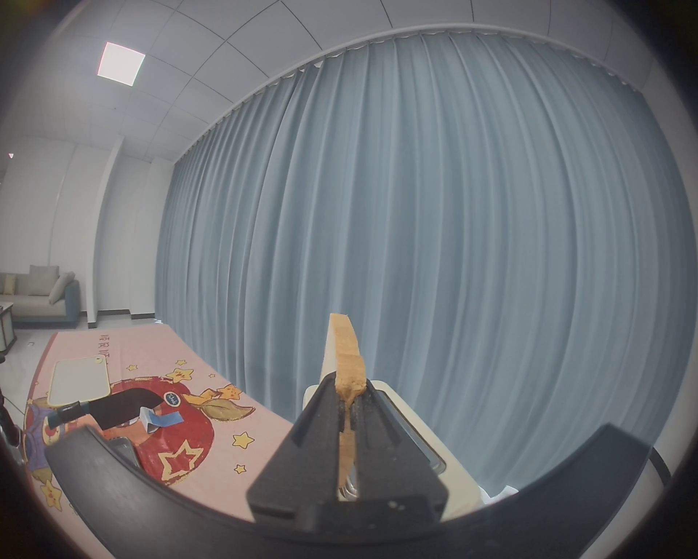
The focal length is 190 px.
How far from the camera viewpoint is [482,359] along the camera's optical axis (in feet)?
1.954

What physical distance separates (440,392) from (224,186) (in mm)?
2033

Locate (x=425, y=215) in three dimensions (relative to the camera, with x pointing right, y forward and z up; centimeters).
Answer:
(31.2, 71.8, 26.2)

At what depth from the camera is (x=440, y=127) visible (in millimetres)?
656

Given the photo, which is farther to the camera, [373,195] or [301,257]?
[301,257]

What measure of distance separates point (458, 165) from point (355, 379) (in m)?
0.900

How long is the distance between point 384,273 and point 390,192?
0.342 meters

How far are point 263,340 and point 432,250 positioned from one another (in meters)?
1.039

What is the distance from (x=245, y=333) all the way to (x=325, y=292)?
60.9 cm

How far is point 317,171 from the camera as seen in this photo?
89.2cm

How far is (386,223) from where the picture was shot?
749 millimetres

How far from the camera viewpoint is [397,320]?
0.746 m

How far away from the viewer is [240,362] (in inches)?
43.94

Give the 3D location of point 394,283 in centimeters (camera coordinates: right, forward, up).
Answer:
(18.0, 74.4, -1.7)

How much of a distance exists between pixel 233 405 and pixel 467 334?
79.3 cm

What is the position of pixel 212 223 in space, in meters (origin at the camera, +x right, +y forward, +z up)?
(-1.170, 1.366, 0.477)

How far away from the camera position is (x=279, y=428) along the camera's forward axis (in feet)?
1.002

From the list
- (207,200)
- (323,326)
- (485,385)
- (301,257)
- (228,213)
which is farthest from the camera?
(207,200)

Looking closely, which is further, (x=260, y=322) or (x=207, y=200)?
(x=207, y=200)

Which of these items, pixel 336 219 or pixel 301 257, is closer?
pixel 336 219

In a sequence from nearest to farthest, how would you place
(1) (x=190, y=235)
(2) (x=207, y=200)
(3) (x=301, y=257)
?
(3) (x=301, y=257) < (2) (x=207, y=200) < (1) (x=190, y=235)

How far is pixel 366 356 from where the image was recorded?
0.779 m

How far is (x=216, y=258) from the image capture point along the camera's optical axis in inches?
51.83
